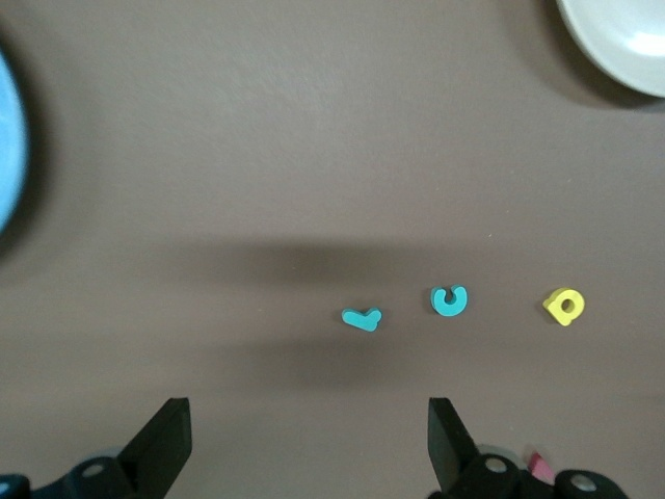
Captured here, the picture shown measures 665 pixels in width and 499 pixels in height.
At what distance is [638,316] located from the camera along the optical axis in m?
0.311

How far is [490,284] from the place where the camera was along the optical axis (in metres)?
0.294

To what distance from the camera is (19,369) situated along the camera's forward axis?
27.1 cm

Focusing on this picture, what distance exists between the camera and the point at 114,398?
281 mm

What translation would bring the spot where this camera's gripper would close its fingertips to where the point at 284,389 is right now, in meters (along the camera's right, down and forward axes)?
(-0.027, 0.036, 0.129)

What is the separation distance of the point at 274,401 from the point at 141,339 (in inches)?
4.07

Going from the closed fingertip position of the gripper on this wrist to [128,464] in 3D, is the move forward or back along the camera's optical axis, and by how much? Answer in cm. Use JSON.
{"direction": "back", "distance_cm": 5.2}

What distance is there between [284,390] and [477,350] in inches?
5.79

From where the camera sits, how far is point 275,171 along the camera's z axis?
0.264 metres

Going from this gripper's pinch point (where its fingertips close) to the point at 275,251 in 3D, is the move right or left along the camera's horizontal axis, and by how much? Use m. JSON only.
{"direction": "left", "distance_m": 0.030}

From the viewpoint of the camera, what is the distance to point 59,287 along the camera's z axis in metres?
0.264

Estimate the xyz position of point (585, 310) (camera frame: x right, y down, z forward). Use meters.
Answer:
(0.191, 0.043, 0.305)

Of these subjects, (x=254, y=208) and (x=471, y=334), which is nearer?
(x=254, y=208)

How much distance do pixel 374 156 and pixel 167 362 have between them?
0.201 meters

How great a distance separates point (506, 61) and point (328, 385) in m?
0.255

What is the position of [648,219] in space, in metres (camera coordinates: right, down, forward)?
(0.232, -0.025, 0.296)

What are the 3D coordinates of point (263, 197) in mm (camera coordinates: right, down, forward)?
(-48, -38, 267)

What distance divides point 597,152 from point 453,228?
0.116 metres

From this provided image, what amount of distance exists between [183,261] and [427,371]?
0.193 metres

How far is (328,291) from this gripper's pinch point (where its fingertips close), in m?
0.124

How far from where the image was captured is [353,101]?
10.26 inches

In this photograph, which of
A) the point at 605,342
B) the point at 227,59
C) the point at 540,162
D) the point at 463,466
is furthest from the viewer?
the point at 605,342

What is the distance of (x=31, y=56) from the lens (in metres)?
0.238

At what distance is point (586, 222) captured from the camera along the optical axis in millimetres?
292

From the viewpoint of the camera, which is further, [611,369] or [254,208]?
[611,369]

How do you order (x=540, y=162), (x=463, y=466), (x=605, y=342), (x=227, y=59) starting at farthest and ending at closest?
(x=605, y=342) > (x=540, y=162) > (x=227, y=59) > (x=463, y=466)

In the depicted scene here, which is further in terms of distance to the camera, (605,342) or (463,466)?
(605,342)
